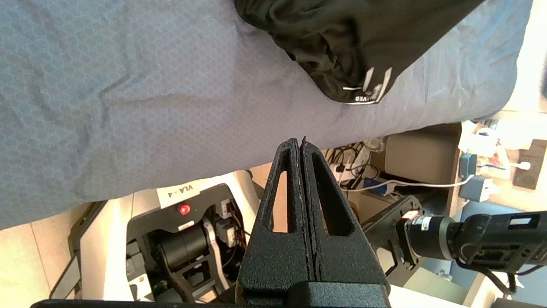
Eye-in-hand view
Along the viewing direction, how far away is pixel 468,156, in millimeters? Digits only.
1126
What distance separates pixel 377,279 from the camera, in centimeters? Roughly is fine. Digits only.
7
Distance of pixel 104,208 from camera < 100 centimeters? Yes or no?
Yes.
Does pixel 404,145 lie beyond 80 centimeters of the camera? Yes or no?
Yes.
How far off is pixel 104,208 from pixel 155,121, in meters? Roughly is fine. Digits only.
0.39
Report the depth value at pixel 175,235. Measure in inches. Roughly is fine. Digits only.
28
